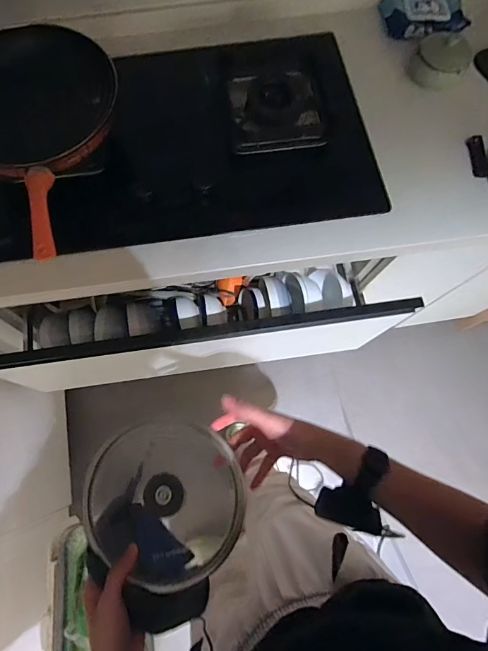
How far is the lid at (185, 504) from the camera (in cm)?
46.6
